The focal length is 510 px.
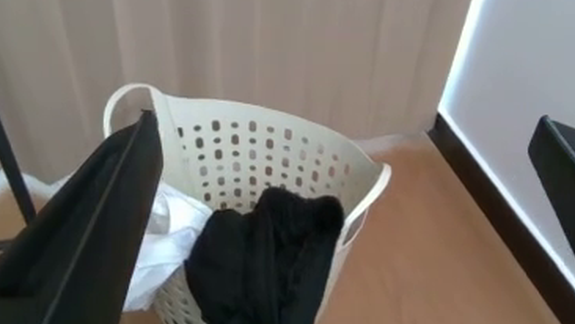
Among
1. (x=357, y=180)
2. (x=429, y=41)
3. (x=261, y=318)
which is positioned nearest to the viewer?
(x=261, y=318)

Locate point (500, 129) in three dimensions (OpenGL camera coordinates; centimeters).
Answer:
(49.4, 7.5, -116.0)

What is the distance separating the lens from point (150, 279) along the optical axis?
0.668 metres

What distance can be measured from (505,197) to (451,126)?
267mm

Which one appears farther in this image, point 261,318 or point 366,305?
point 366,305

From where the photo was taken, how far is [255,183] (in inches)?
41.78

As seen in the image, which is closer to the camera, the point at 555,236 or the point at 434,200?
the point at 555,236

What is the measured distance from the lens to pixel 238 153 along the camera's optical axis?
1.019 metres

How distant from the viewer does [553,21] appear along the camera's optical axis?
3.152ft

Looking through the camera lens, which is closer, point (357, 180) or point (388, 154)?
point (357, 180)

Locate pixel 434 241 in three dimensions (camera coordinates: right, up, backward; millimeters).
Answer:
(338, -181, -1157)

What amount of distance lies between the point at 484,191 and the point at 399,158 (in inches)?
9.73

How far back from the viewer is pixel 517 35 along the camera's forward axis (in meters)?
1.068

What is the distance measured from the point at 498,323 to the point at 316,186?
1.481 feet

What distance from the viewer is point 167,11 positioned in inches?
41.90

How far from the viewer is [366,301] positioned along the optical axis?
102.9 cm

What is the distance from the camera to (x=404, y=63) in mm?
1273

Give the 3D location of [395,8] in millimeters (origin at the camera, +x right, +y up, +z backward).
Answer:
(250, 351, -1162)

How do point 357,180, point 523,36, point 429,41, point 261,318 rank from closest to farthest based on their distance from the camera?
point 261,318
point 357,180
point 523,36
point 429,41

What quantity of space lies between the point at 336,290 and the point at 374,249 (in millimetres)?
147

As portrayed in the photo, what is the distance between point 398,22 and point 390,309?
0.646 meters

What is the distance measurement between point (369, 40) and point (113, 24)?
567 mm

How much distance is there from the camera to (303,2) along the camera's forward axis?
1.103 meters
